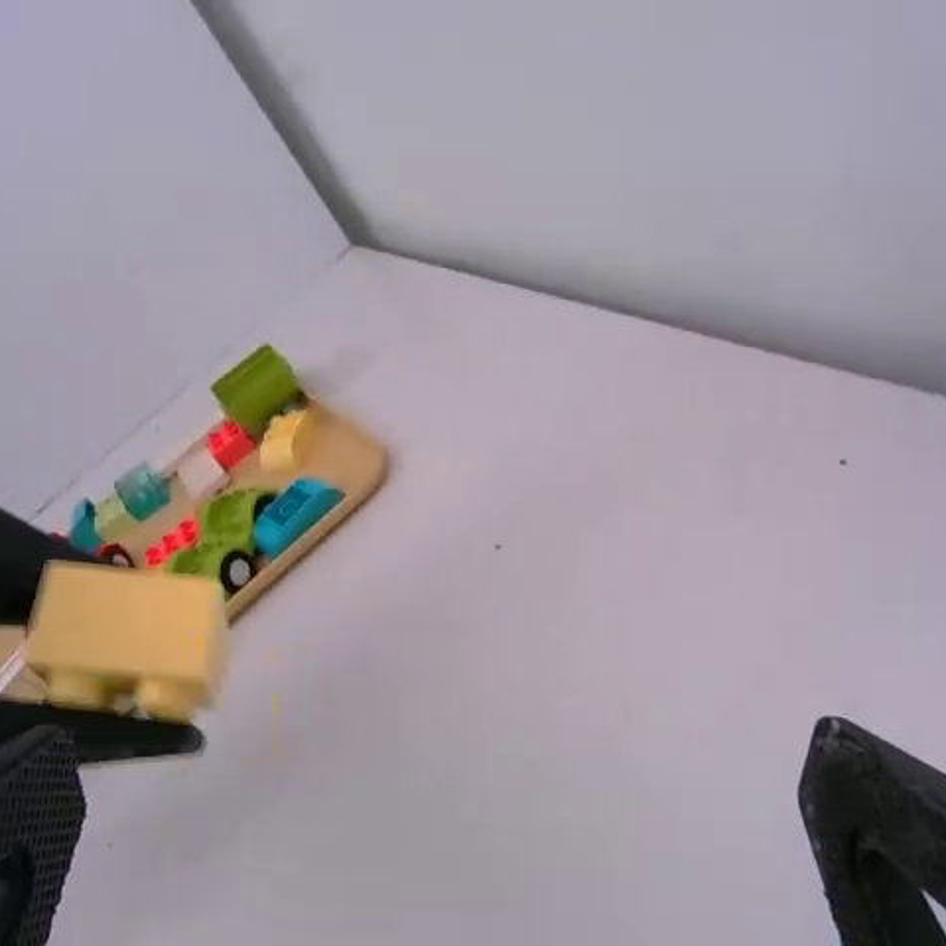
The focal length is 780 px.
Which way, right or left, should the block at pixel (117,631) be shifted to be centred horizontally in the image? right
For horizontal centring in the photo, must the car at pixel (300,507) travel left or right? right
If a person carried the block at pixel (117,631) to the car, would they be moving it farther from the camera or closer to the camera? farther
